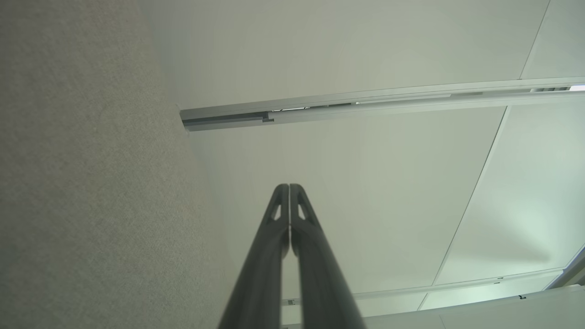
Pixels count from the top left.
**Question:** What is the distance between the camera and the point at (404, 197)?
**Answer:** Around 87.0 cm.

**Question:** I'm trying to tell which is farther from the camera, the point at (207, 274) or the point at (89, 155).
**Answer:** The point at (207, 274).

**Question:** how far away is the point at (235, 46) from the camera in this shot
**Answer:** Around 54.2 cm.

**Question:** How much more distant from the viewpoint is the point at (523, 98) than the point at (52, 189)?
**Answer:** Around 52.0 cm.

**Question:** Tell me how far into the scene the point at (532, 78) sits, measured from the camera.
**Answer:** Around 63.3 cm.

